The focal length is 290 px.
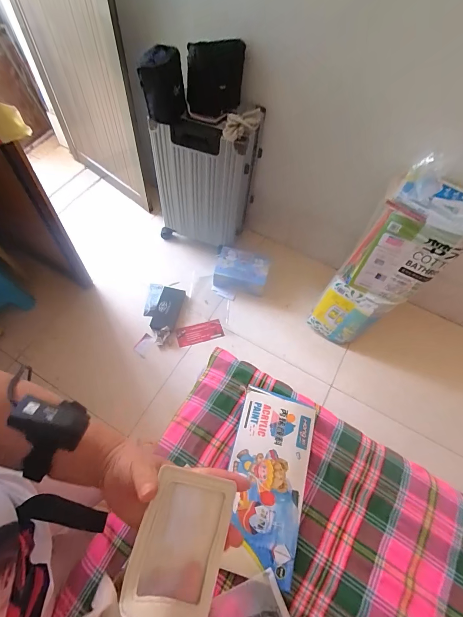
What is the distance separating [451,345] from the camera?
134.4 cm

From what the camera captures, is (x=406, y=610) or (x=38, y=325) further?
(x=38, y=325)

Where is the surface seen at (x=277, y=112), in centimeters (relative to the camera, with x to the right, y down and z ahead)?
(18.8, -82.6, 133.6)

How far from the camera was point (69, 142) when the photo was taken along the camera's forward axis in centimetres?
178.6

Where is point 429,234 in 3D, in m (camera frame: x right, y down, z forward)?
(0.597, -0.219, 0.959)

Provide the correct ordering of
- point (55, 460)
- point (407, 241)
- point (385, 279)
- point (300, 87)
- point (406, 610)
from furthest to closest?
1. point (300, 87)
2. point (385, 279)
3. point (407, 241)
4. point (406, 610)
5. point (55, 460)

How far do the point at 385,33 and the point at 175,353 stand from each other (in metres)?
1.301

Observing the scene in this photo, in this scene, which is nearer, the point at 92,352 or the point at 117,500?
the point at 117,500

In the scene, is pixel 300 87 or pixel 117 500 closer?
pixel 117 500

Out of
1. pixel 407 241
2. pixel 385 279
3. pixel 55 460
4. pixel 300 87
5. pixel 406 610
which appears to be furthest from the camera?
pixel 300 87

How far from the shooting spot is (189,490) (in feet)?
0.879

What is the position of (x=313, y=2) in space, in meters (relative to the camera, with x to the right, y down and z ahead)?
(0.219, -0.836, 0.896)

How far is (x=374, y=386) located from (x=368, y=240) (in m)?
0.578

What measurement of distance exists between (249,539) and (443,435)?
3.316 feet

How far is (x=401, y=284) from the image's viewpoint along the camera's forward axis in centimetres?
108.9

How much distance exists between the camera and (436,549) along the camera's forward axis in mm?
518

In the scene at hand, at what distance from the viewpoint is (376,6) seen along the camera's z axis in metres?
0.956

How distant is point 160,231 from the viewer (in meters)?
1.633

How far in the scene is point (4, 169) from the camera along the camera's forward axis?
89.0 centimetres

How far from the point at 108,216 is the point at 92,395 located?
1117mm

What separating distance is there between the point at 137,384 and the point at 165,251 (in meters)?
0.772

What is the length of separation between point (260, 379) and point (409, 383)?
87.4 cm

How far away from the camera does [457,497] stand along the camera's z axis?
1.875ft
